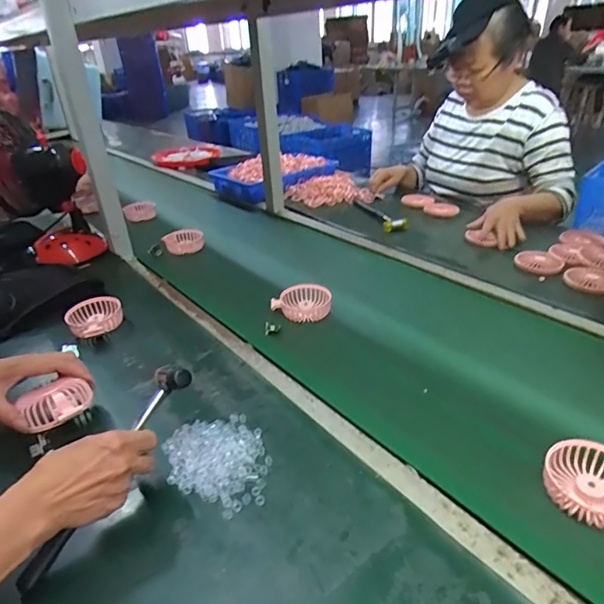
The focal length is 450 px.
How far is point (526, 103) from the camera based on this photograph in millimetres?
1220

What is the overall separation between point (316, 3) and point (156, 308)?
0.787 meters

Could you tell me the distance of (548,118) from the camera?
1.187 meters

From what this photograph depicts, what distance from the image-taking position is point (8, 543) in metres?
0.372

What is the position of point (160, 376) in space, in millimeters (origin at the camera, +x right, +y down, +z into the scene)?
(-159, 84, 508)

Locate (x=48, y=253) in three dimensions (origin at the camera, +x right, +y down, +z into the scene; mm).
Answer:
(-588, -114, 1047)

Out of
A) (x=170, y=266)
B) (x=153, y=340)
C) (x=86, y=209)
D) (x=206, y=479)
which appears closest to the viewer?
(x=206, y=479)

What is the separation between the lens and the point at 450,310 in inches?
34.71

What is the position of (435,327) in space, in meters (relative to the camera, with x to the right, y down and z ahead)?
(0.258, 0.049, 0.871)

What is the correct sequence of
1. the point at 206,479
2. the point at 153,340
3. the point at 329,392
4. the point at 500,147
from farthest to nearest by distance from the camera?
the point at 500,147, the point at 153,340, the point at 329,392, the point at 206,479

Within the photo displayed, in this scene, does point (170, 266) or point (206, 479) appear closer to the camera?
point (206, 479)

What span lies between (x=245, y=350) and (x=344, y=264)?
44.9 cm

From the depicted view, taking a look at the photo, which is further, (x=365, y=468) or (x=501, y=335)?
(x=501, y=335)

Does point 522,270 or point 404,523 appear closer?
point 404,523

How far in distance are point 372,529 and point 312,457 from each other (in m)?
0.105

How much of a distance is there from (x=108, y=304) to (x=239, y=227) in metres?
0.643

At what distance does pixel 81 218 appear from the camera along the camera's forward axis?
4.003 feet

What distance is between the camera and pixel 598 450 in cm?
48.5

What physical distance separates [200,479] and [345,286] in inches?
25.04

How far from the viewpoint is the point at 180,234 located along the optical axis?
44.25 inches

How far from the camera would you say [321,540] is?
43.2cm

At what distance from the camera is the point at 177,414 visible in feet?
1.939

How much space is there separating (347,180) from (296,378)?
963 mm
